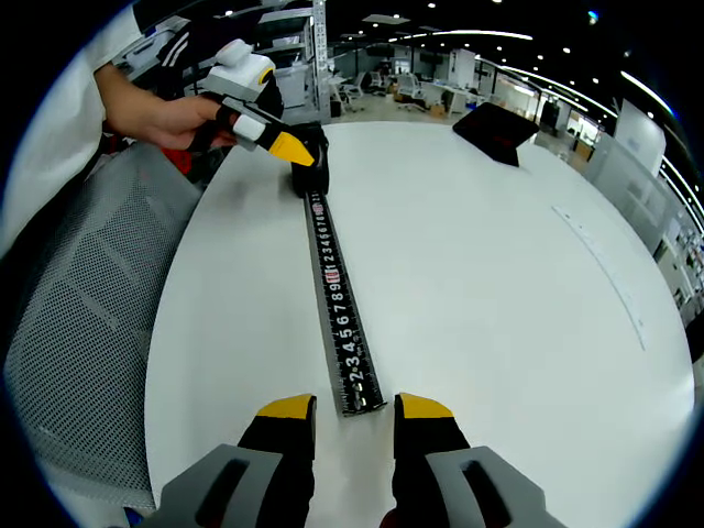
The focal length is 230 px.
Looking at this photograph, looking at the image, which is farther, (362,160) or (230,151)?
(230,151)

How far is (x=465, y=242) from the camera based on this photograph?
0.216 metres

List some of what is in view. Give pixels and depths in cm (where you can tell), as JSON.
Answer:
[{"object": "blade", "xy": [336, 297], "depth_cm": 17.2}, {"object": "case", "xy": [314, 168]}]

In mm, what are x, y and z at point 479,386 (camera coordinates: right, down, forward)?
(84, 73, 130)

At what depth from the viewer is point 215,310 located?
17.0 cm

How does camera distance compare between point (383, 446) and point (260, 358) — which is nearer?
point (383, 446)

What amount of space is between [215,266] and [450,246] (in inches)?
9.28

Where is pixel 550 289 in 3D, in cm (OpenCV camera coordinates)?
(19.7, 1.1, 17.4)

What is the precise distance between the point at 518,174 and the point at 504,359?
40.1 cm

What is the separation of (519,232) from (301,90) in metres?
1.327

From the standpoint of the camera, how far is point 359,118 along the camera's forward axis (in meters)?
2.862

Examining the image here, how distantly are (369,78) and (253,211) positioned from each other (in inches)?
214.18

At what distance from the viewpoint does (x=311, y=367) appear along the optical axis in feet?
0.475

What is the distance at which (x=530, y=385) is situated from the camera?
0.124 metres

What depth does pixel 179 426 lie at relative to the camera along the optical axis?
0.353 ft

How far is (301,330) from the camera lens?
6.42 inches

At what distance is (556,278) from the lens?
0.182 meters

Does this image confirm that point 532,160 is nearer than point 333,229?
No
